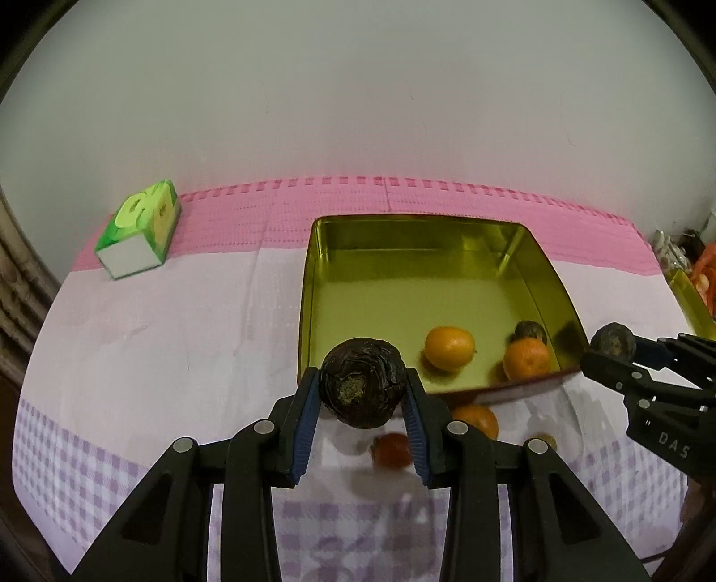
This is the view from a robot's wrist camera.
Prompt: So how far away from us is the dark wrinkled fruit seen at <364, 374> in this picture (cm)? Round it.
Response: 10 centimetres

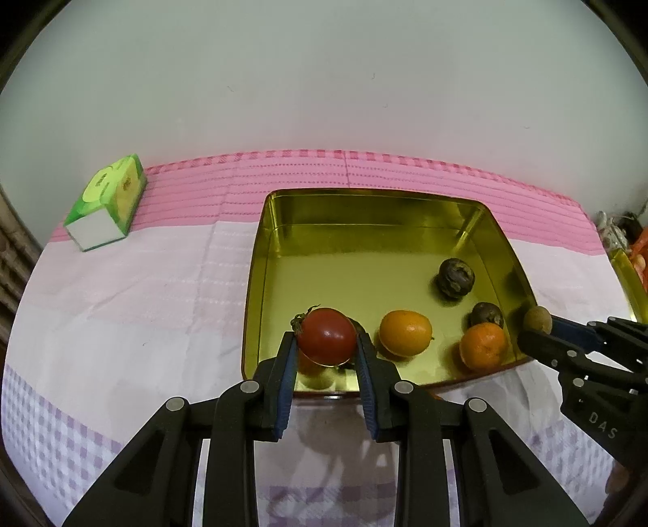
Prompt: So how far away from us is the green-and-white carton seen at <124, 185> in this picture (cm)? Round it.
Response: 24 centimetres

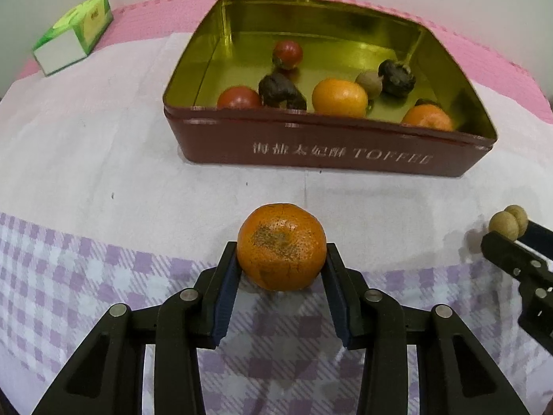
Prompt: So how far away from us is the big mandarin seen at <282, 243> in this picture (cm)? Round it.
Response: 10 centimetres

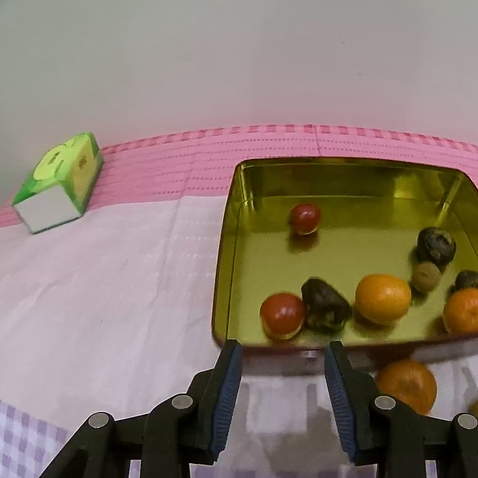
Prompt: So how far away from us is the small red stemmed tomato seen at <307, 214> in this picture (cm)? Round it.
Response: 23 centimetres

